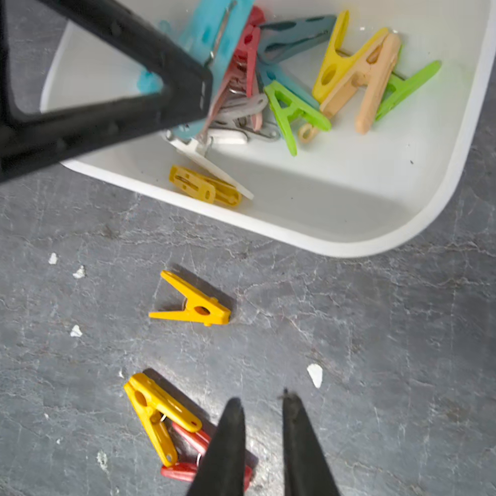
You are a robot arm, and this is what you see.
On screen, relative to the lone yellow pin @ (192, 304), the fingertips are lower.
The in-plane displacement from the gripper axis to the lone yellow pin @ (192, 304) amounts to 1.7 in to the left and 2.1 in down.
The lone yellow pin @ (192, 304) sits 5.2 in from the gripper's fingertips.
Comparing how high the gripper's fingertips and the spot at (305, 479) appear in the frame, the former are higher.
